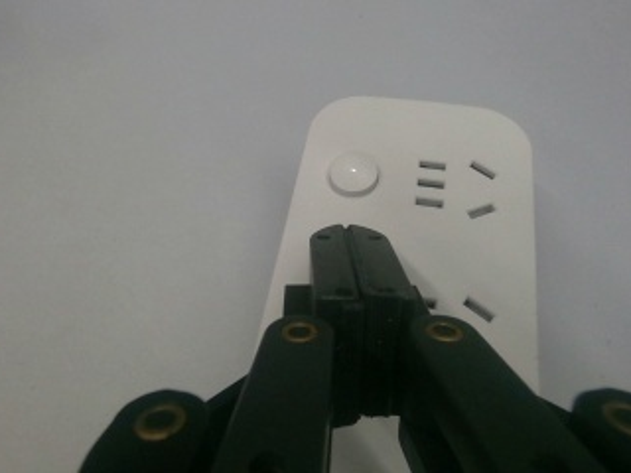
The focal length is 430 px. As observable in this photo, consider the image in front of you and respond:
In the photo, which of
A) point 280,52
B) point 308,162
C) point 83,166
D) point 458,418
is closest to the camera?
point 458,418

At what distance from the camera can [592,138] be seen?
172 mm

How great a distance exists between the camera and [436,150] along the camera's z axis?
0.443ft

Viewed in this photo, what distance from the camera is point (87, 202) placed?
16.4cm

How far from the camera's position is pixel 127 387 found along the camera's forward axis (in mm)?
133

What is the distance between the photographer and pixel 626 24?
0.651 ft

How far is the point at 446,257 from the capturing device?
119mm

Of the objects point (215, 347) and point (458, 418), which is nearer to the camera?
point (458, 418)

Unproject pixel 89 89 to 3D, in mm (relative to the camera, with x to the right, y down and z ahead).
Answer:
(-103, -67, 190)

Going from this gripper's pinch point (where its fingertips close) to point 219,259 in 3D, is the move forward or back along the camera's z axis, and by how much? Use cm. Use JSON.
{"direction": "forward", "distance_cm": 4.0}

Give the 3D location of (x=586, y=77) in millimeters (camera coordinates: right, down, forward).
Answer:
(115, -67, 186)

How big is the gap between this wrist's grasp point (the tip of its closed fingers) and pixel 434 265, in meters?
0.029

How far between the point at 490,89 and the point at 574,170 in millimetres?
48

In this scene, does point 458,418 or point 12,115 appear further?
point 12,115

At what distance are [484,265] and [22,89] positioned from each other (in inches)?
8.25

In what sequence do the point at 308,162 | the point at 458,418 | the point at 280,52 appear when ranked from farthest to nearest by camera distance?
the point at 280,52
the point at 308,162
the point at 458,418

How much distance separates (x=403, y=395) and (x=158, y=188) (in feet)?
0.419

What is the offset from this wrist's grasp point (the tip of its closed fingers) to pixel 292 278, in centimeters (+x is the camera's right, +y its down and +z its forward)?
(-0.9, 0.3, -1.7)

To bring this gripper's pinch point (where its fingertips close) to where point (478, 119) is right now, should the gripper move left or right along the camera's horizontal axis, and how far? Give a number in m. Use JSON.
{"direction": "right", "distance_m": 0.048}

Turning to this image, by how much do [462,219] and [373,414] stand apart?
6.6 centimetres

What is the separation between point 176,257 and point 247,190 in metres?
0.037

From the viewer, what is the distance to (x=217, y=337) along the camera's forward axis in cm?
14.0

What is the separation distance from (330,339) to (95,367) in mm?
103

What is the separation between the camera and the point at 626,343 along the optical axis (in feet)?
0.451

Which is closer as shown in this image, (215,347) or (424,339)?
(424,339)

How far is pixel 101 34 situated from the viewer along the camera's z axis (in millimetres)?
206

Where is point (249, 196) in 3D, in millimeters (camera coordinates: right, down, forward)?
(-26, -15, 164)
